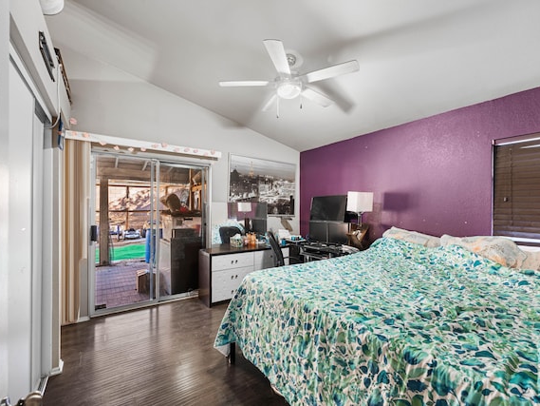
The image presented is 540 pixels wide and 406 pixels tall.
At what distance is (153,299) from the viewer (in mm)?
3514

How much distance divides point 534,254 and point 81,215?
4511 millimetres

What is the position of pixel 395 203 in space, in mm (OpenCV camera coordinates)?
(1673, 0, 3384)

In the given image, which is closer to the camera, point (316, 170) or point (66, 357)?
point (66, 357)

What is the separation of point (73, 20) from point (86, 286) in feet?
9.49

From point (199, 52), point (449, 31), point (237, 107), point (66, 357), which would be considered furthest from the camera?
point (237, 107)

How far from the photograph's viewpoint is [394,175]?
3398 mm

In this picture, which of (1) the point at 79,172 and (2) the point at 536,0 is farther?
(1) the point at 79,172

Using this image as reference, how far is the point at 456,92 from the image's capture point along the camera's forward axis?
2.55 meters

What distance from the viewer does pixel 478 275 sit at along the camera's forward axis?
6.77ft

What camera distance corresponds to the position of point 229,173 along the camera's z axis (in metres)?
4.19

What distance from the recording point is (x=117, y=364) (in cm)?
218

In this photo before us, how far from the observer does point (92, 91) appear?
323 cm

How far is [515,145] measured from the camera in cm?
243

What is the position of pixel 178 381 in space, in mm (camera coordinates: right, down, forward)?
(-684, 1347, 1961)

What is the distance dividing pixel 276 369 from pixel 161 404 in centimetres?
81

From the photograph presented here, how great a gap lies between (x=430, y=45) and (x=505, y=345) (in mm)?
2149

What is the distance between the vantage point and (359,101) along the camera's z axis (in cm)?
302

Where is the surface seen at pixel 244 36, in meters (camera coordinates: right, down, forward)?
(-0.23, -1.54, 2.39)

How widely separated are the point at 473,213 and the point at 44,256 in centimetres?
387

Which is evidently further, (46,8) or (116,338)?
(116,338)

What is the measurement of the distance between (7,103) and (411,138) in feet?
11.8

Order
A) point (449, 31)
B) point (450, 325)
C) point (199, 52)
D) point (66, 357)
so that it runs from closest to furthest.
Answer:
1. point (450, 325)
2. point (449, 31)
3. point (66, 357)
4. point (199, 52)
